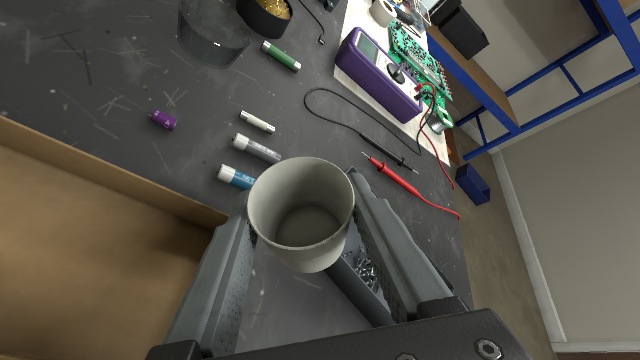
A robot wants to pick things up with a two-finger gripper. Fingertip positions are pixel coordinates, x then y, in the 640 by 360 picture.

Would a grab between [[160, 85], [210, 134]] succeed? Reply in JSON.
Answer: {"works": false, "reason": "misses"}

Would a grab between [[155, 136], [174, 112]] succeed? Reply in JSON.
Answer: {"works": true}

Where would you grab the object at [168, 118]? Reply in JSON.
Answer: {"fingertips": [[153, 135], [172, 111]]}

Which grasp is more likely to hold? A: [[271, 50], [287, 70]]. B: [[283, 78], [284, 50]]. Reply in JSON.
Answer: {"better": "B", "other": "finger_hits_object"}

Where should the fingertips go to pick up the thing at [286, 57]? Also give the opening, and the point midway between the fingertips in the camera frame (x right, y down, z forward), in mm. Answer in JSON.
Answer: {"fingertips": [[248, 42], [306, 78]], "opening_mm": 88, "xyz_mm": [-54, -156, 369]}

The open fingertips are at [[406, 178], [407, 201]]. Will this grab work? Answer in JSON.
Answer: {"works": true}

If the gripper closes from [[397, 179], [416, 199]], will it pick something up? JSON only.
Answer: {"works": false, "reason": "slips"}

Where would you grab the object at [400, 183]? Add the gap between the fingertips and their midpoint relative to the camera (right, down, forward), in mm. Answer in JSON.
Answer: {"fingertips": [[394, 191], [395, 170]], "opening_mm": 43, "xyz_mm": [110, 1, 413]}

